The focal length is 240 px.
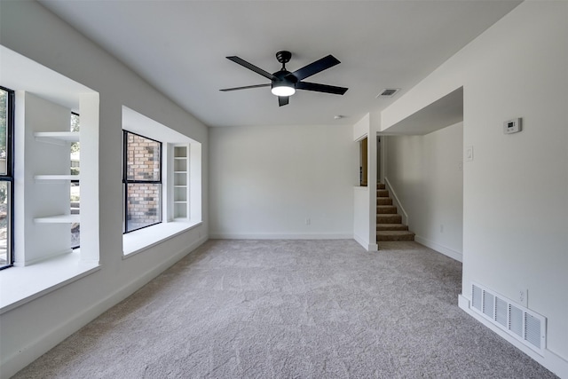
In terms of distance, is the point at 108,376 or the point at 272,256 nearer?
the point at 108,376

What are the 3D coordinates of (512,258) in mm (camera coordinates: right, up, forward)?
(1704, -516, 1803)

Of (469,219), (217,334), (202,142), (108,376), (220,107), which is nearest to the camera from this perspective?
(108,376)

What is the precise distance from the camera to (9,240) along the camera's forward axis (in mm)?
2074

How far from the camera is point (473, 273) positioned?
86.4 inches

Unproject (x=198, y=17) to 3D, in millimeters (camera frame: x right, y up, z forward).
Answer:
(-639, 1285, 1805)

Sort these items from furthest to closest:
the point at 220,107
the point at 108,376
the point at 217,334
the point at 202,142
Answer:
1. the point at 202,142
2. the point at 220,107
3. the point at 217,334
4. the point at 108,376

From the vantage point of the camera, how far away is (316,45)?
2.16 m

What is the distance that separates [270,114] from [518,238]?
3637 mm

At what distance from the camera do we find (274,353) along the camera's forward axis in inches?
66.3

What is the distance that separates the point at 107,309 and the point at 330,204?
406 cm

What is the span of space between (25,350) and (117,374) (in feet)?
2.14

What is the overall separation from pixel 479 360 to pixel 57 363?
2810 millimetres

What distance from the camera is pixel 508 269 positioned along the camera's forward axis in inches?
72.4

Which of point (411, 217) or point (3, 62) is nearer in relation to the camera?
point (3, 62)

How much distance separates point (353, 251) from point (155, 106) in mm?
3777

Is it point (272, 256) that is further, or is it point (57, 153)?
point (272, 256)

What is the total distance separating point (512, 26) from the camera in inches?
69.8

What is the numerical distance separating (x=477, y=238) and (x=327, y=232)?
10.5ft

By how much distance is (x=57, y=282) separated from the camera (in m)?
1.79

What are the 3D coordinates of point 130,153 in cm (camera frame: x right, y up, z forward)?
(-241, 57, 381)

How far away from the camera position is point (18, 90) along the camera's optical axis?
2076mm

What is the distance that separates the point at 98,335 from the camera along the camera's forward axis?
1.89 meters
